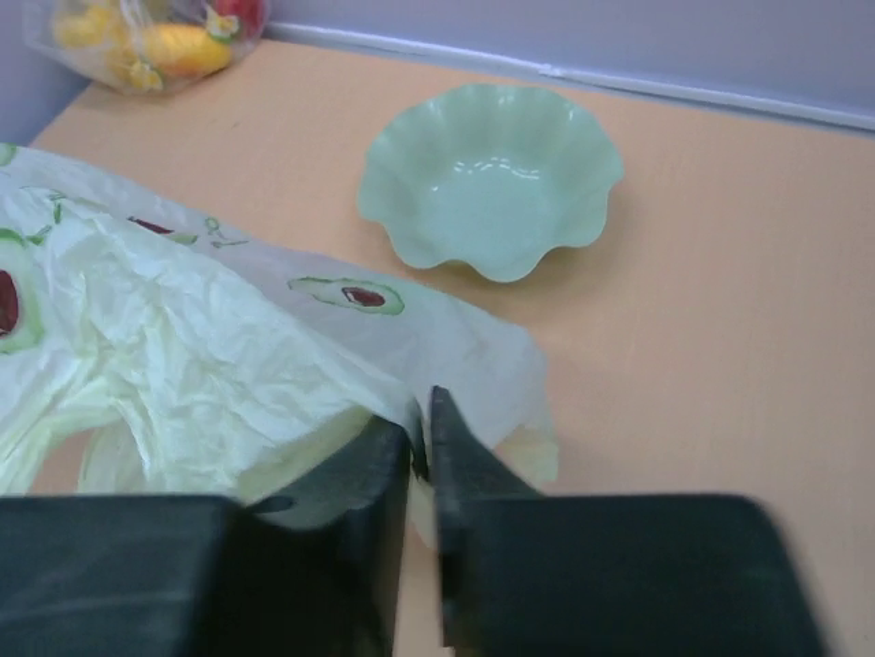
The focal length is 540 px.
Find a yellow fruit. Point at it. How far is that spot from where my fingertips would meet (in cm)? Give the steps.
Where the fingertips would meet: pixel (421, 402), depth: about 14.9 cm
Yellow fruit: pixel (178, 48), depth: about 65.0 cm
Forward = object depth - fingertip depth = 65.0 - 14.9 = 50.1 cm
Right of the fingertips: about -31.3 cm
Down from the fingertips: about -36.4 cm
Total distance = sqrt(forward^2 + right^2 + down^2) = sqrt(50.1^2 + (-31.3)^2 + (-36.4)^2) = 69.4 cm
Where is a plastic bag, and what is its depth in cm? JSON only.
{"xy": [138, 47], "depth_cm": 63.0}
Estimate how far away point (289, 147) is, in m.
0.603
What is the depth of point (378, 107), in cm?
62.0
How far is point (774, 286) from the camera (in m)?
0.449
